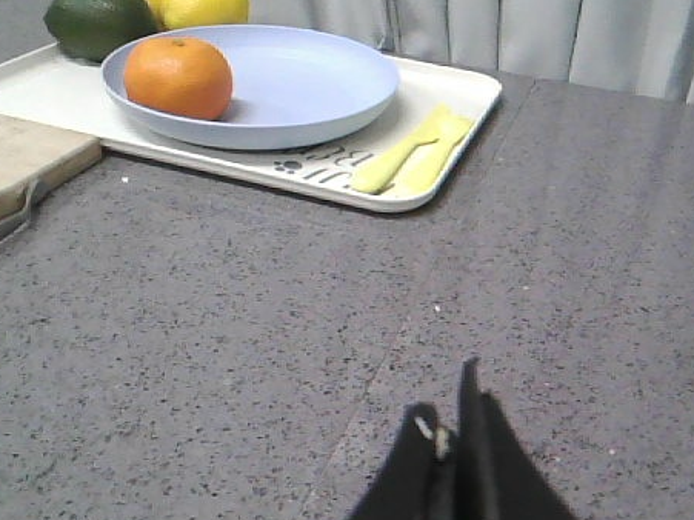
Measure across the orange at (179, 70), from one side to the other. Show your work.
Real size ≈ 5.6 cm
Edges: (171, 113), (186, 38)
Size in the image = √((186 − 171)² + (113 − 38)²) = 76 px
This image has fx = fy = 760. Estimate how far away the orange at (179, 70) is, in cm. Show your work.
Depth = focal length × real size / size in the image = 760 × 5.6 / 76 = 56.0 cm
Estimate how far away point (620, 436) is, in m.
0.343
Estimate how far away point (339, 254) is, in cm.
44.3
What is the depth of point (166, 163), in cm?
51.9
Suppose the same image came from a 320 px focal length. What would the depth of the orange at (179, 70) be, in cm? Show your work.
Depth = focal length × real size / size in the image = 320 × 5.6 / 76 = 23.6 cm
